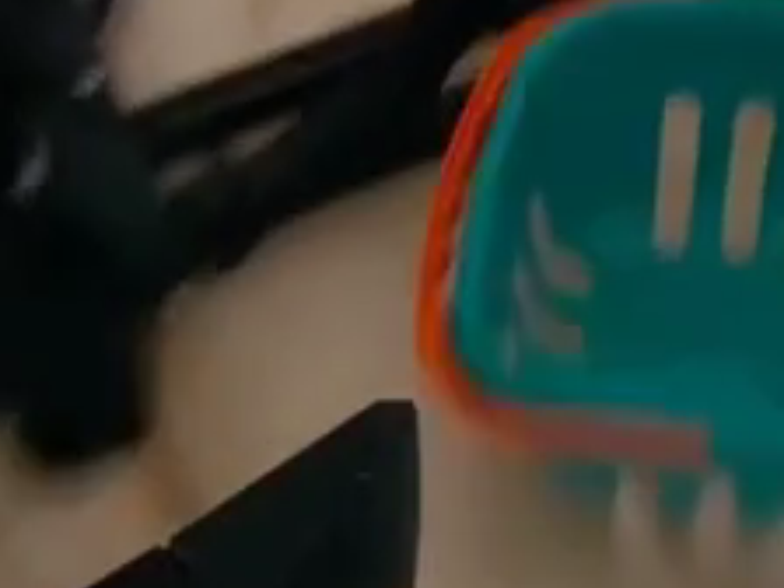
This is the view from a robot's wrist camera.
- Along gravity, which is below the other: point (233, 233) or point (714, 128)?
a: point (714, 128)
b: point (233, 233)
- b
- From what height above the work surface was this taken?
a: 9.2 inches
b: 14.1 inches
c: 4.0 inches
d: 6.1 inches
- b
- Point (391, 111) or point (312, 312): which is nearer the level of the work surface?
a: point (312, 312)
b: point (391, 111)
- a
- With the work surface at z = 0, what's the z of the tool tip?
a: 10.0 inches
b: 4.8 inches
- a
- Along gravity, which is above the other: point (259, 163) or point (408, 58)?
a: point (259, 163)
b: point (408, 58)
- b
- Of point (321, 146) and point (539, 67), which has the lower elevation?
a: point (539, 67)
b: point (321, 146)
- b
